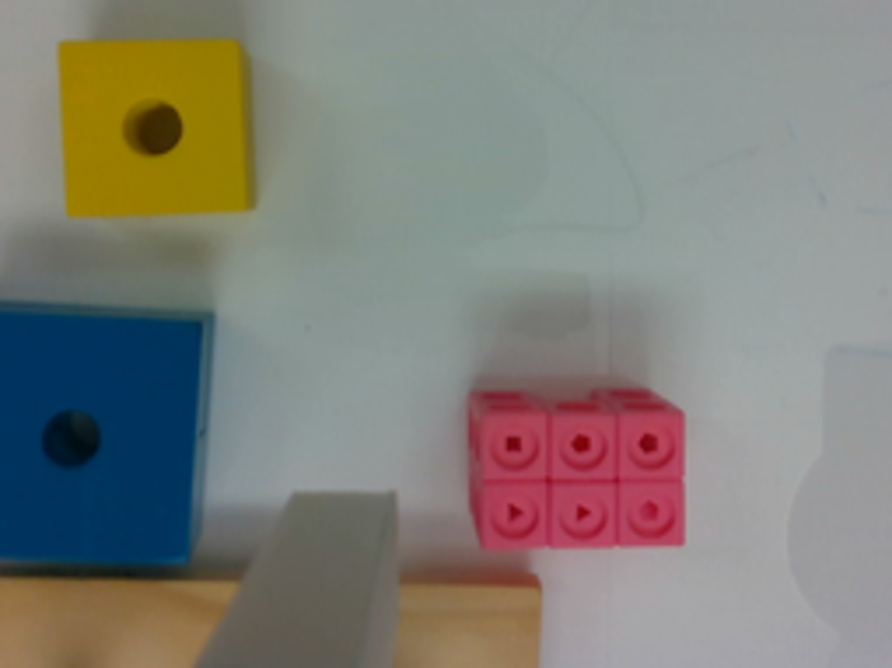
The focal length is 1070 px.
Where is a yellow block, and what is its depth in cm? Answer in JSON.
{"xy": [159, 141], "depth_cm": 32.3}
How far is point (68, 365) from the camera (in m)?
0.307
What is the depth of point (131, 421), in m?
0.308
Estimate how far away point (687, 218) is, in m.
0.348
